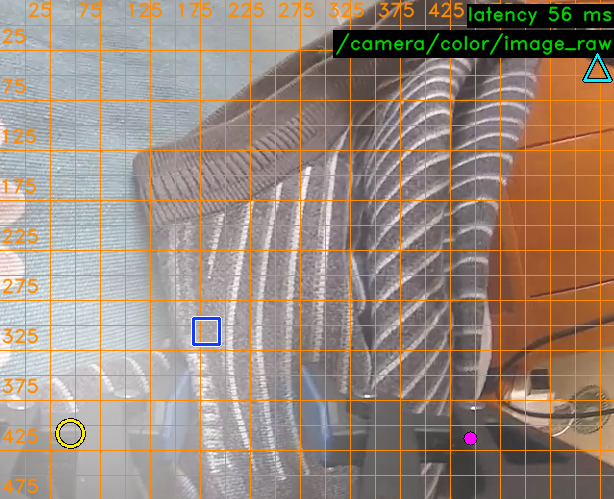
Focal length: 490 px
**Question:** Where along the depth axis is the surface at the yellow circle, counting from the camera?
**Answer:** 8.2 cm or so.

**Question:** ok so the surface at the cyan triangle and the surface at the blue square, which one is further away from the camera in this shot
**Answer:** Probably the surface at the cyan triangle.

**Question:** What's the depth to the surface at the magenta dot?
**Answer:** Estimated at 8.2 cm.

